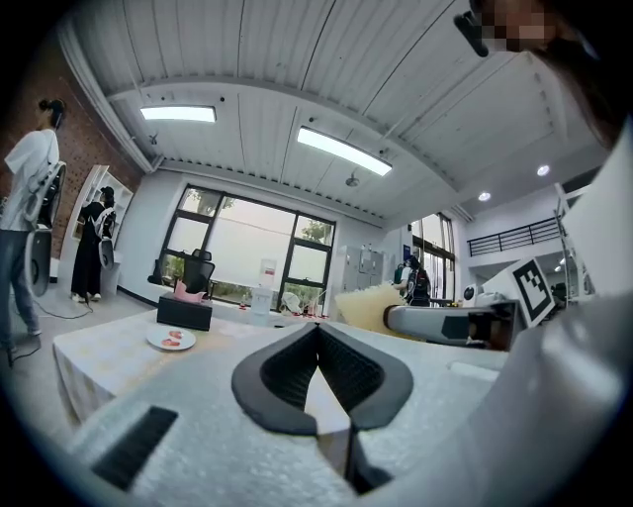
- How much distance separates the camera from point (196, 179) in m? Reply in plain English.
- I'd say 2.56 metres.
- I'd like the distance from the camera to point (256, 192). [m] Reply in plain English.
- That's 2.90 metres.
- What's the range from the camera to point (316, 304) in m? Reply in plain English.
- 3.07 metres from the camera.
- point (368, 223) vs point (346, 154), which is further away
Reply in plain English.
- It would be point (368, 223).
